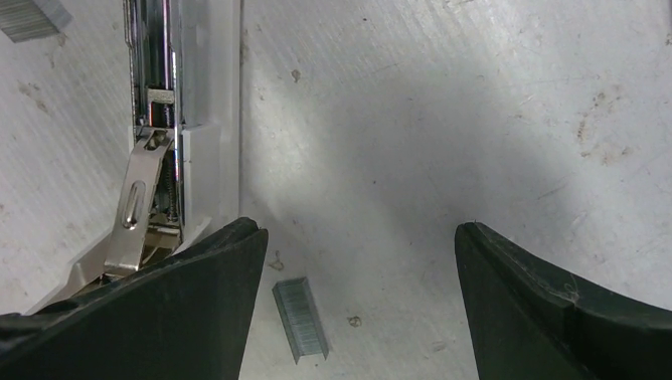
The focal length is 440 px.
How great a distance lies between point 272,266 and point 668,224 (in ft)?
0.46

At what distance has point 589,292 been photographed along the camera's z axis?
0.08 metres

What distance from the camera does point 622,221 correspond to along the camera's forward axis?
0.459 ft

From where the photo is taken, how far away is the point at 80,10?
162 millimetres

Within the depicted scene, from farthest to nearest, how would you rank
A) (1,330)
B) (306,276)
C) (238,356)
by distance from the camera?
(306,276) > (238,356) > (1,330)

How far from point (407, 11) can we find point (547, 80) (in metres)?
0.05

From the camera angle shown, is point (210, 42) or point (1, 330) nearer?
point (1, 330)

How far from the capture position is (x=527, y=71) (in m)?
0.14

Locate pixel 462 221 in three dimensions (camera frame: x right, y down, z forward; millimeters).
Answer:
(45, 11, 152)

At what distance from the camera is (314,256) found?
0.17 meters

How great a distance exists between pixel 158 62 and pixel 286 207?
65 millimetres

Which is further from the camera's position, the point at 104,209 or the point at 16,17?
the point at 104,209

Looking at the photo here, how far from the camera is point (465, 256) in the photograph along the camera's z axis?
0.444 feet

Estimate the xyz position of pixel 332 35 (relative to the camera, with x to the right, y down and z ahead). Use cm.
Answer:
(-0.1, -5.2, 14.5)

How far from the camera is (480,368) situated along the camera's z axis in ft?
0.40

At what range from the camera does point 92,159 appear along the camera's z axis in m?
0.18

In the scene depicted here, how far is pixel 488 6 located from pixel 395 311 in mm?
112

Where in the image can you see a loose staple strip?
(301, 318)
